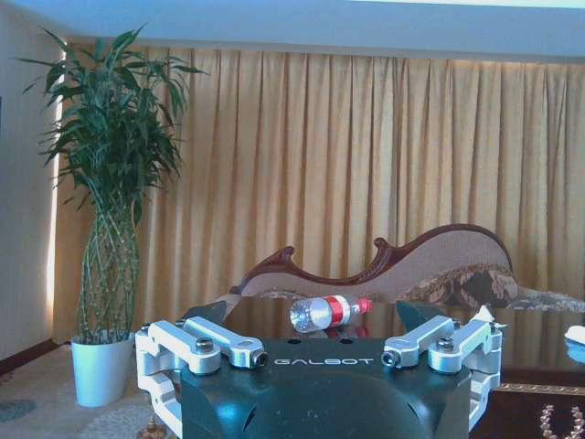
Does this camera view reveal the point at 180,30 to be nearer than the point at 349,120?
Yes

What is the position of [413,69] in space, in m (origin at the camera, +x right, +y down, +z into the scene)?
(0.906, -1.178, 2.713)

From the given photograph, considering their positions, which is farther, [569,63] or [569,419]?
[569,63]

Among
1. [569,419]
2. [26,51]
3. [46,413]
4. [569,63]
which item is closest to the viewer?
[569,419]

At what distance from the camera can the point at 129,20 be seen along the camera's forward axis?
7.295 ft

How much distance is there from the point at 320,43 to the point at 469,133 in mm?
1295

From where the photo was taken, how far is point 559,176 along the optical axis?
2.715m

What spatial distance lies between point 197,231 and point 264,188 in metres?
0.592

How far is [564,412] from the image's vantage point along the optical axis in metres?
0.569

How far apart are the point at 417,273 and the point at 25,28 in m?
2.912

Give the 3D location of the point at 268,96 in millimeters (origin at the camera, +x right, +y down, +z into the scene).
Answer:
(-195, -958, 2691)

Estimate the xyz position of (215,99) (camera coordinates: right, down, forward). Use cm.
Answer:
(-59.2, -93.7, 268.7)

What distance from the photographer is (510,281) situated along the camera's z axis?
6.091 feet

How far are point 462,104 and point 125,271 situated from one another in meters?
2.636

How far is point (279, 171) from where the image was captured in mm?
2687

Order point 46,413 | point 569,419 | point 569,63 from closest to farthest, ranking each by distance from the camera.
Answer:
1. point 569,419
2. point 46,413
3. point 569,63

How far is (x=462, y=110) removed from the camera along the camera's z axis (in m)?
2.717

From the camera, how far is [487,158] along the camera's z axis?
2700 mm

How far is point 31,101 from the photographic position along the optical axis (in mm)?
2382

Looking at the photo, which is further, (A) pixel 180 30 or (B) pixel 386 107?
(B) pixel 386 107

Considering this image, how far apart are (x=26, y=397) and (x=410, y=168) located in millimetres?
2821

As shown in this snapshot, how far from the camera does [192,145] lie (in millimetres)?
2681

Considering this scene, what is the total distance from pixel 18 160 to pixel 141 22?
3.899ft
